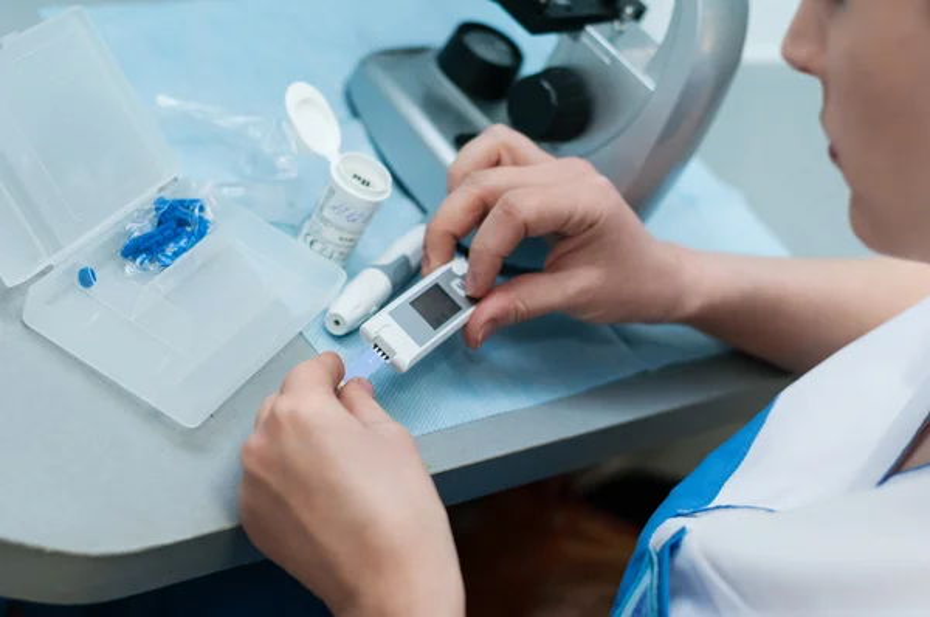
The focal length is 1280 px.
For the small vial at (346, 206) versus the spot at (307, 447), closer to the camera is the spot at (307, 447).
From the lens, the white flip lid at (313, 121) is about 65.8 cm away.
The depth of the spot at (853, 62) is 49.6 cm.
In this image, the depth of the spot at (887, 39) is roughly 48.1 cm.
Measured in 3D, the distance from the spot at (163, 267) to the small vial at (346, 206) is 9.2 cm.
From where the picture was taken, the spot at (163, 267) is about 59.7 cm away.
